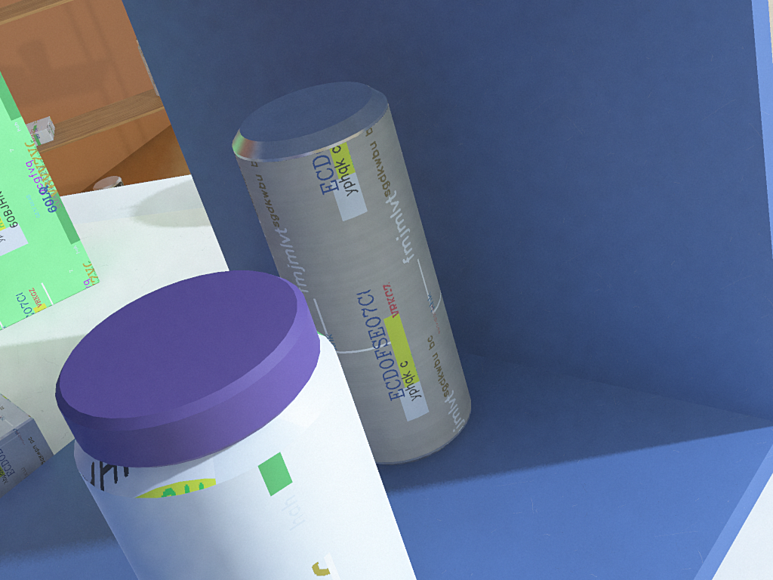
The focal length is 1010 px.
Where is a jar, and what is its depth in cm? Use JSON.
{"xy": [227, 438], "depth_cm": 23.1}
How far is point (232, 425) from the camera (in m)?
0.23
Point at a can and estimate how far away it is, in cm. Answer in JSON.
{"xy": [358, 259], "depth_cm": 32.9}
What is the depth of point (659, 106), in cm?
30.5
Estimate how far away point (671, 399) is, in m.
0.37
